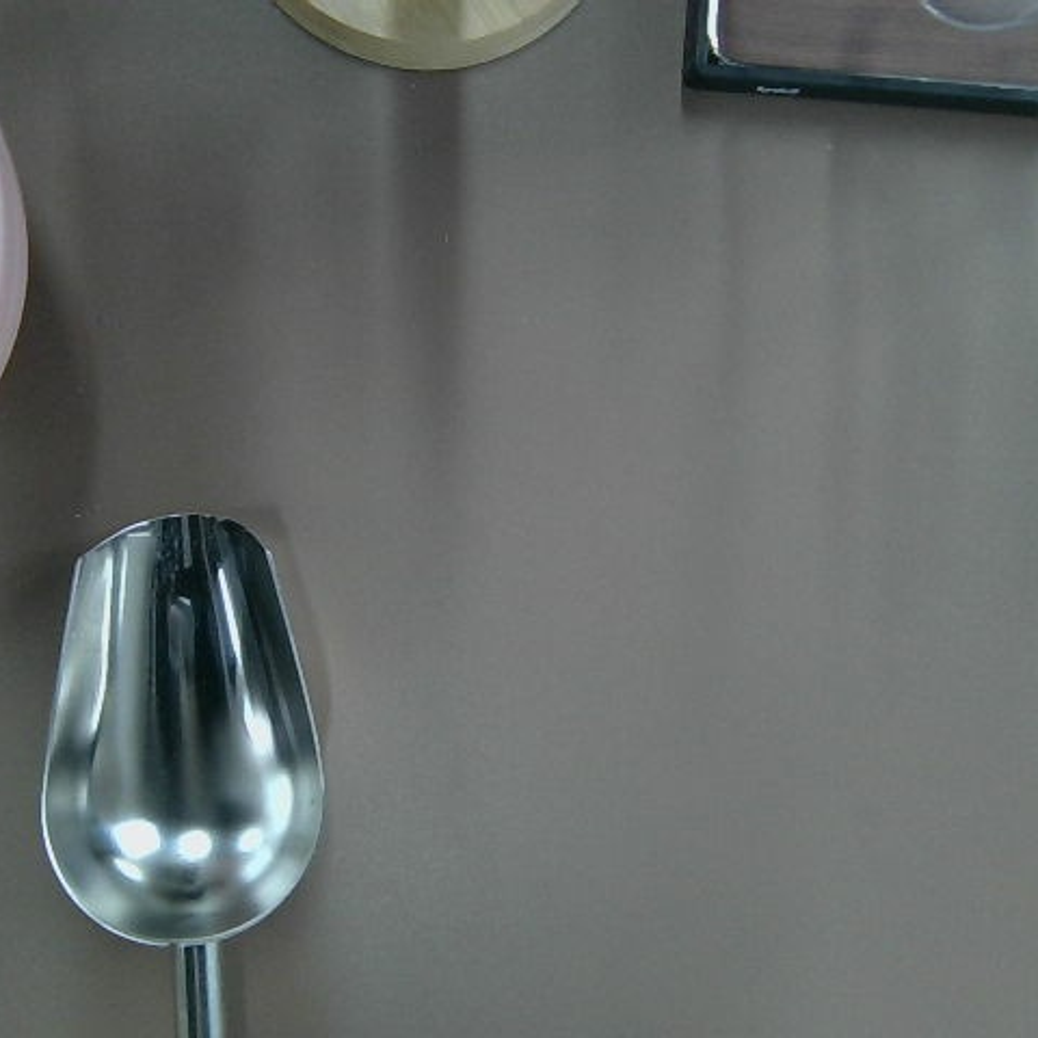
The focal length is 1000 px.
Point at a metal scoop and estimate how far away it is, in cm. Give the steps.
Pixel: (180, 805)
Endpoints: (166, 943), (213, 520)
Size in pixels = sqrt((213 - 166)^2 + (943 - 520)^2) = 426 px
Real size ≈ 14.7 cm
Distance from the camera = focal length * real size / size in pixels = 1000 * 14.7 / 426 = 34.5 cm
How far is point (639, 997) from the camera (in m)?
0.405
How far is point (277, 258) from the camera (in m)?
0.368
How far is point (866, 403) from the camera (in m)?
0.385
